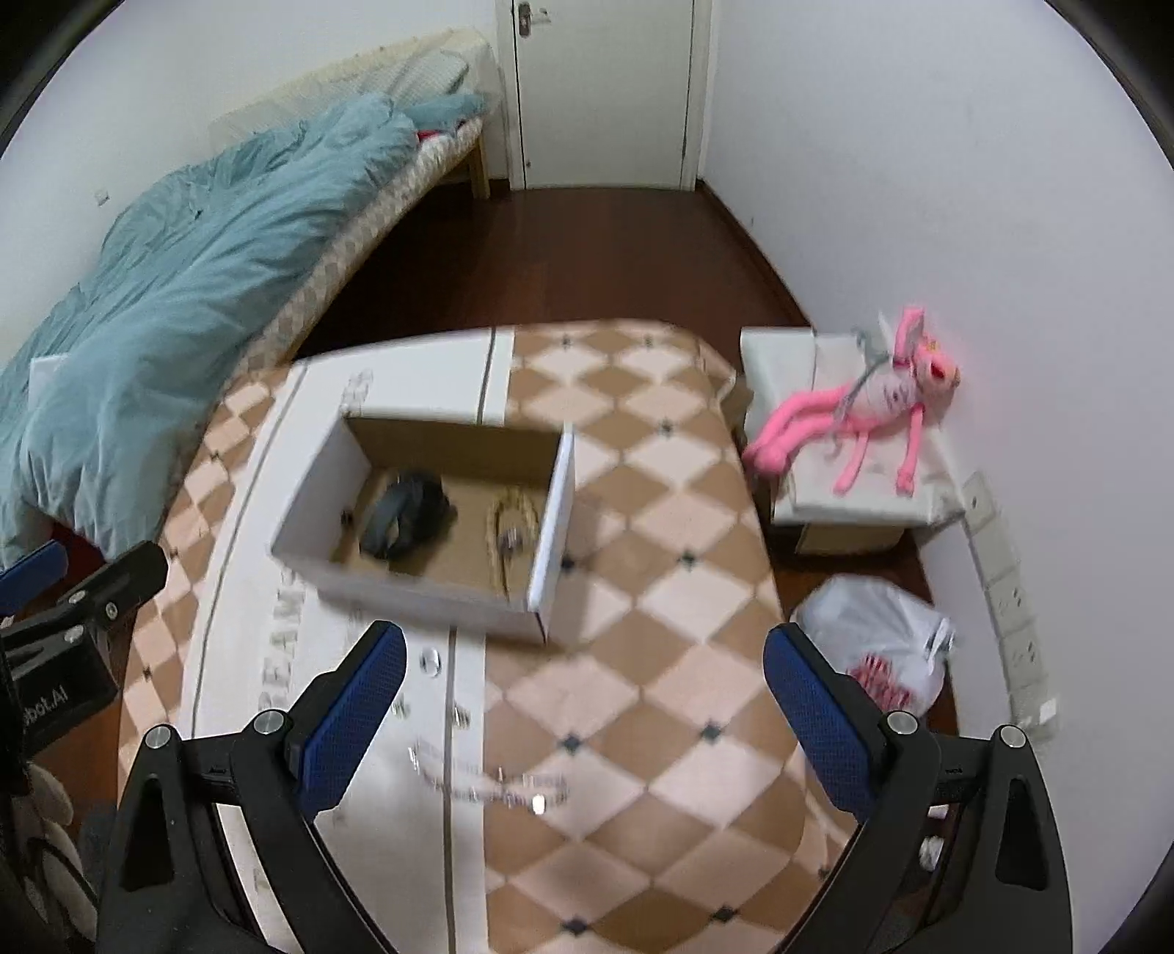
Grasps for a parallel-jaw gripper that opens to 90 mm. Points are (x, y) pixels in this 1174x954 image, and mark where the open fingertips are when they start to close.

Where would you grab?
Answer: [[454, 642], [467, 580]]

